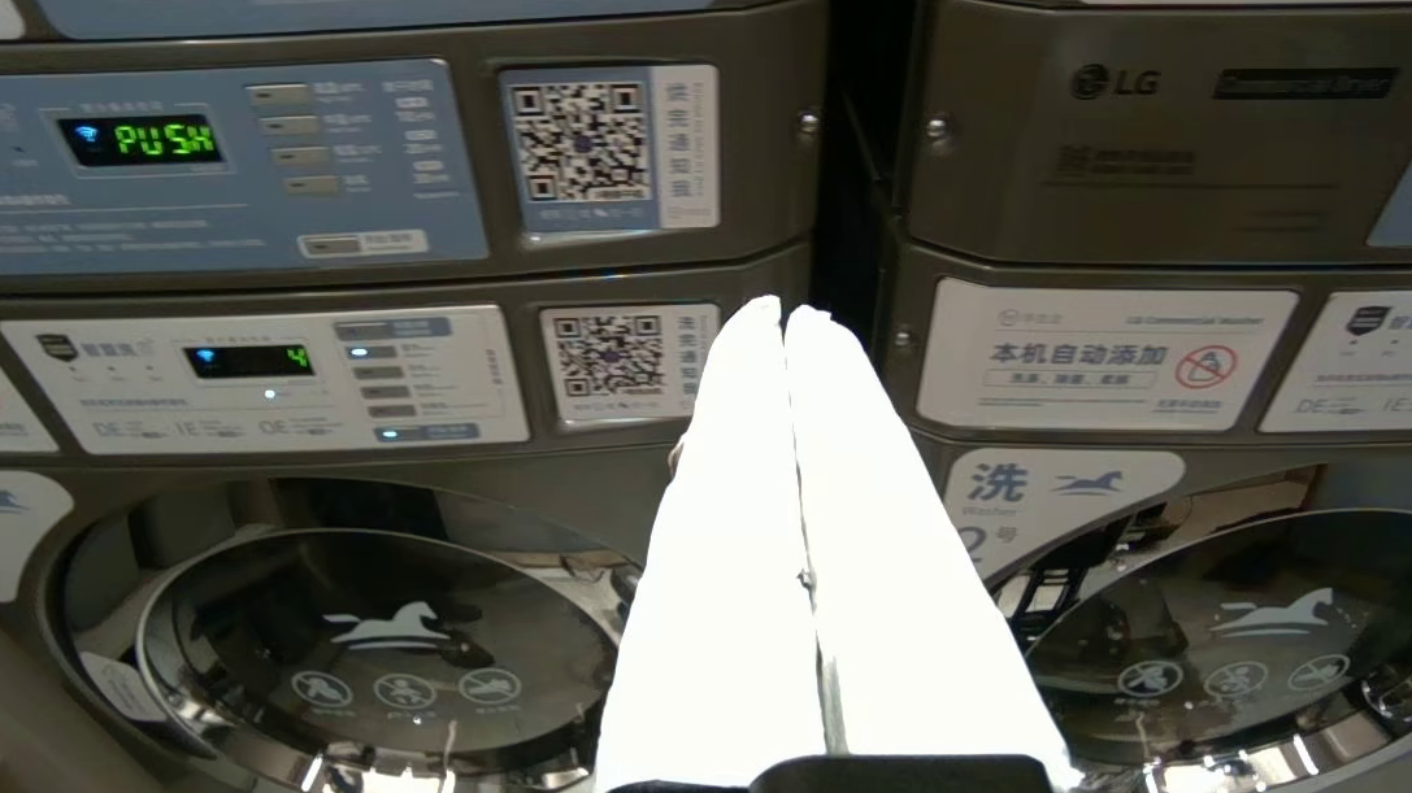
Looking through the camera, the label reading LG Commercial Dryer at pixel (1052, 358) is about 49 cm away.
Edge to edge, the QR sticker at pixel (579, 118) spans 6 cm.
Lengthwise, the label reading LG Commercial Dryer at pixel (1052, 358) comes in at around 19 cm.
